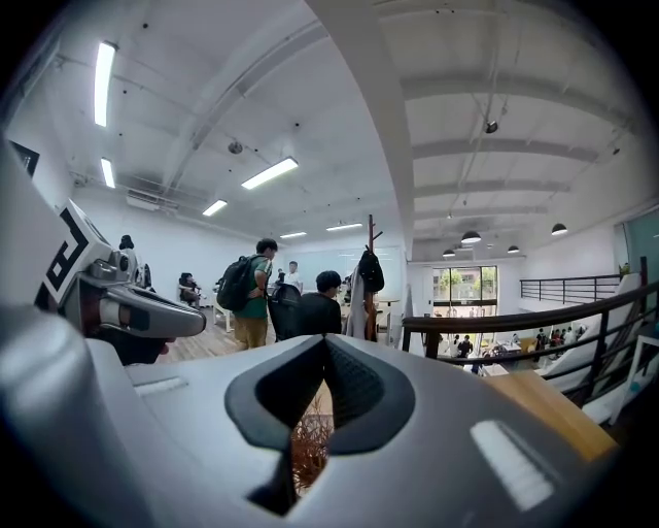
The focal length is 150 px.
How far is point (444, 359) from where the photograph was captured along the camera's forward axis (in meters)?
0.64

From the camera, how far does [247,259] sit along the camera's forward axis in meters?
1.56

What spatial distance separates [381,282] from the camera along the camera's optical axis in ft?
3.31

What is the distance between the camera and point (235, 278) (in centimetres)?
145.4

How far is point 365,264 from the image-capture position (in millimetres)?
1008

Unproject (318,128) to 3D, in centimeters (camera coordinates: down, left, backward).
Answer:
(-215.5, 13.3, -211.9)

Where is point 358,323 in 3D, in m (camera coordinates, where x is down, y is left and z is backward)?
(0.454, -0.227, -1.044)

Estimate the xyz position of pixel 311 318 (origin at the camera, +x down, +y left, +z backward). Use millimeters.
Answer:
(479, 124, -1213)

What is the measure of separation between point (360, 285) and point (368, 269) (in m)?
0.17

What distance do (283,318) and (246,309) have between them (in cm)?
50.7

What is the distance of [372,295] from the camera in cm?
107.9

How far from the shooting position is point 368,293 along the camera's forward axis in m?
1.07

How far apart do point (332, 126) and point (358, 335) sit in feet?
9.50

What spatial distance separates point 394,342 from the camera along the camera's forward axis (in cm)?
250.5

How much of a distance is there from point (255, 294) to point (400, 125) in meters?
1.82

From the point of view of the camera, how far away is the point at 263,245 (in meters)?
1.67
